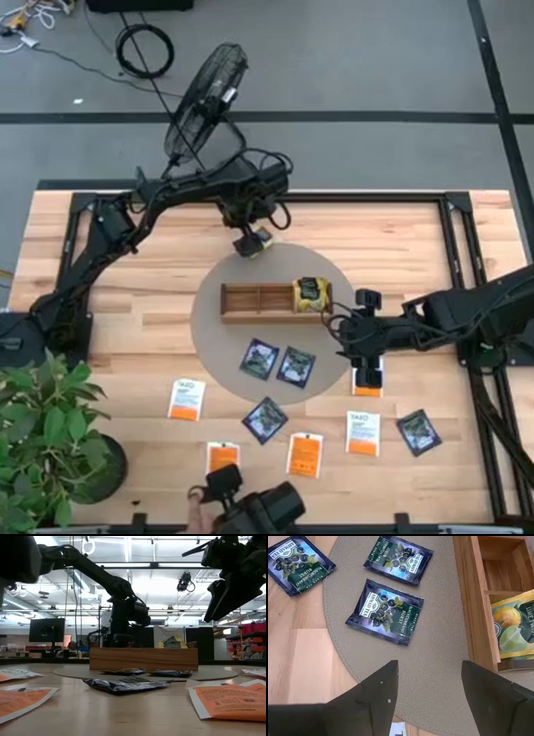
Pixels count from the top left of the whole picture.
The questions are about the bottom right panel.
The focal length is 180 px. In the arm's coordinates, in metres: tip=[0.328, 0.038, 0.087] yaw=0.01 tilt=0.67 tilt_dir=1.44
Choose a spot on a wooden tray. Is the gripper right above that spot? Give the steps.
Wooden tray: at (464, 602)
Where the gripper would land: (415, 679)
Gap right in the picture: about 0.062 m
Gap up in the picture: about 0.096 m
Picture right, in the arm's axes = (cos(yaw), sin(yaw)) = (cos(0.01), sin(0.01)) = (1.000, 0.010)
Picture up, in the arm's axes = (-sin(yaw), cos(yaw)) = (-0.010, 1.000)
Move = gap right * picture right + gap up * picture up = 0.062 * (1.000, 0.010) + 0.096 * (-0.010, 1.000) = (0.061, 0.097) m
New position = tip + move = (0.328, 0.038) + (0.061, 0.097) = (0.389, 0.135) m
Length of the move = sqrt(0.061^2 + 0.097^2) = 0.115 m
Lined up (within 0.02 m)? 0.115 >= 0.02, so no
